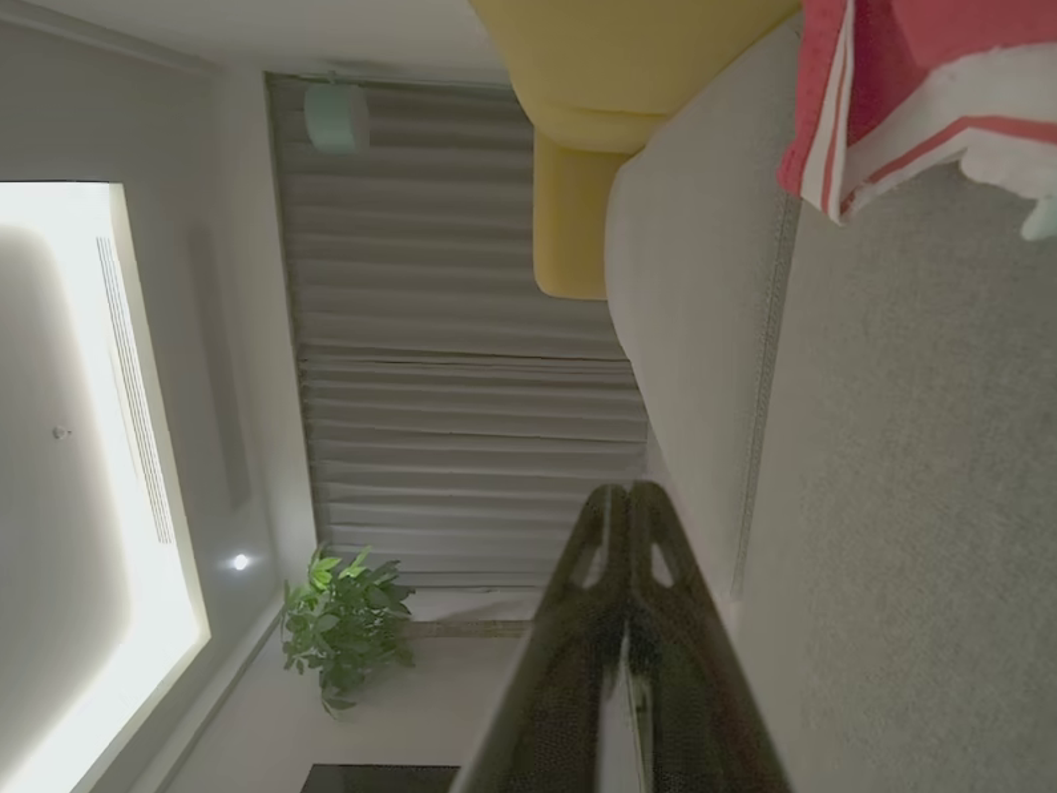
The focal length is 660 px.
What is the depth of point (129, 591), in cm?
294.1
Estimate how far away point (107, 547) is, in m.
2.78
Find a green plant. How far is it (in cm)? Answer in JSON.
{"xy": [339, 626], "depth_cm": 329.5}
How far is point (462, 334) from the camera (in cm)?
366.2
